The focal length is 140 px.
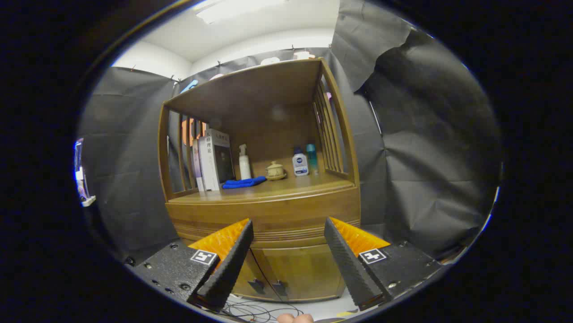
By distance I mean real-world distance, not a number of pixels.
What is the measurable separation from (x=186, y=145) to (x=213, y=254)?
1.897ft

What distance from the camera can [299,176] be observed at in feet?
2.002

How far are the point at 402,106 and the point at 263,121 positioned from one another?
785mm

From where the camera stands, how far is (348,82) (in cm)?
87.2

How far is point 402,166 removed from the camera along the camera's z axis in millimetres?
674

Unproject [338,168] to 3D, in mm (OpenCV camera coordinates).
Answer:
(143, 18, 414)

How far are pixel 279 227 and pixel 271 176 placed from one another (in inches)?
12.21

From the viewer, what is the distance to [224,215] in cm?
29.2

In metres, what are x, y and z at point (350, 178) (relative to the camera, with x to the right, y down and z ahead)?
(0.140, 0.040, 0.314)

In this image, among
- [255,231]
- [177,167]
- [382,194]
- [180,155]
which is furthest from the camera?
[177,167]

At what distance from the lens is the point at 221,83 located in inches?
12.92

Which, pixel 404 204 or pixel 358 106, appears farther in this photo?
pixel 358 106

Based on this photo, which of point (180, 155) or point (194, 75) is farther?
point (194, 75)

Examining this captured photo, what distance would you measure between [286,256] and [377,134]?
0.933 m

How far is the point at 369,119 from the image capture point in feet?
2.741

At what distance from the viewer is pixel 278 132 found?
0.652 metres

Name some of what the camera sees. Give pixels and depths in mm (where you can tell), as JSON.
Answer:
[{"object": "white pump bottle", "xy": [244, 162], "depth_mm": 620}, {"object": "folded blue cloth", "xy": [243, 182], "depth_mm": 513}, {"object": "brown wooden cabinet", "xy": [264, 188]}, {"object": "dark blue cap", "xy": [297, 150], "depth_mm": 617}, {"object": "bench", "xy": [286, 185]}]

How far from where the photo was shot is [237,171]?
66.1cm
